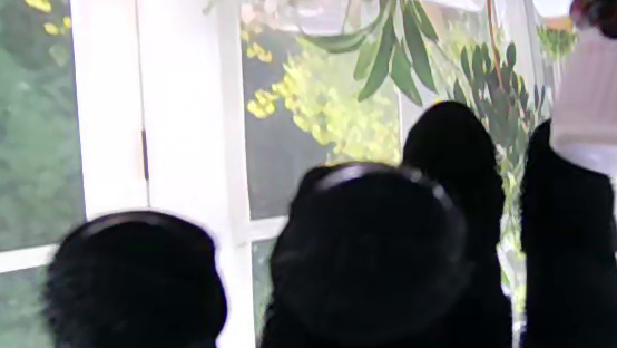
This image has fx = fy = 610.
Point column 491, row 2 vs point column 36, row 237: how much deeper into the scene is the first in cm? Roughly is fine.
Around 35 cm.

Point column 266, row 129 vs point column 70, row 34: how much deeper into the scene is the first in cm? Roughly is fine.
Around 11 cm.

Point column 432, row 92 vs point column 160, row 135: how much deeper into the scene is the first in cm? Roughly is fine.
Around 21 cm.

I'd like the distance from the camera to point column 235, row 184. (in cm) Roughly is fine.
Around 56 cm.

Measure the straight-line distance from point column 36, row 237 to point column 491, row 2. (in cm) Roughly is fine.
Around 63 cm.

